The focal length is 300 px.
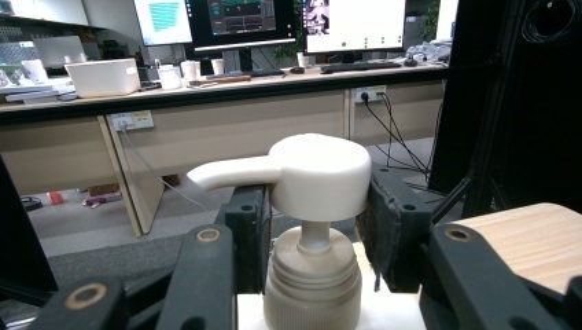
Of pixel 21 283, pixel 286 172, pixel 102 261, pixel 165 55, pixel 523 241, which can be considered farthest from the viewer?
pixel 165 55

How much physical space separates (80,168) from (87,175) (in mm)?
43

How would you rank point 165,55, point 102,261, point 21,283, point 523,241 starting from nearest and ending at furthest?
point 523,241, point 21,283, point 102,261, point 165,55

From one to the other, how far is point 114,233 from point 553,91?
2.07 meters

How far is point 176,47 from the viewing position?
3644 millimetres

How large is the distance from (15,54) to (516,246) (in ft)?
16.12

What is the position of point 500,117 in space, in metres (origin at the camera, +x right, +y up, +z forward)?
(0.818, 0.187, 1.154)

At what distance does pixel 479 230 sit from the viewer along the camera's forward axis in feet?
1.56

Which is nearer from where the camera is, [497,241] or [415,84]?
[497,241]

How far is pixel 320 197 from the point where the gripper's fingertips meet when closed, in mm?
28

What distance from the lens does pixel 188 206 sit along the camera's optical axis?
1824 millimetres

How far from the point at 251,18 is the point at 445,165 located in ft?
4.08

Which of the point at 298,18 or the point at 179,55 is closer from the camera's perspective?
the point at 298,18

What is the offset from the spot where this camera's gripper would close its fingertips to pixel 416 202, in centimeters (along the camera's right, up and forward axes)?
(2.4, -0.2, -3.5)

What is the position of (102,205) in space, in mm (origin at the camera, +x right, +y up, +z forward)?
(-1203, -255, 1888)

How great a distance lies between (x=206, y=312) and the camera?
0.05 metres

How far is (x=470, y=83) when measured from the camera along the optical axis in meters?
1.18

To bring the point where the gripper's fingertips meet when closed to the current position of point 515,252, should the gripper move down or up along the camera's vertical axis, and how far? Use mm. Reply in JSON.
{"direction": "down", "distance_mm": 118}

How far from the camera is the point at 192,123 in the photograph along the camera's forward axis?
1.42m

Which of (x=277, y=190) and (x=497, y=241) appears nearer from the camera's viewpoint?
(x=277, y=190)

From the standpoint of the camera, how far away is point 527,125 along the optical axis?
113.2 centimetres

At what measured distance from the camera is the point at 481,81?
1.17 m

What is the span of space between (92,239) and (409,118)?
181.8 cm

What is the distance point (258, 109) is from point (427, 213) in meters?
1.41

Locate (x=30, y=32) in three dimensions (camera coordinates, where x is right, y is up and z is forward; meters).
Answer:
(-3.772, 1.931, 4.297)

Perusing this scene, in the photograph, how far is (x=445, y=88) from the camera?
1222 mm

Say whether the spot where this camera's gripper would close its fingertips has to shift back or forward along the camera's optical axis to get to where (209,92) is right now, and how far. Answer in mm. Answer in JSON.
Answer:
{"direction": "forward", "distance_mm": 827}
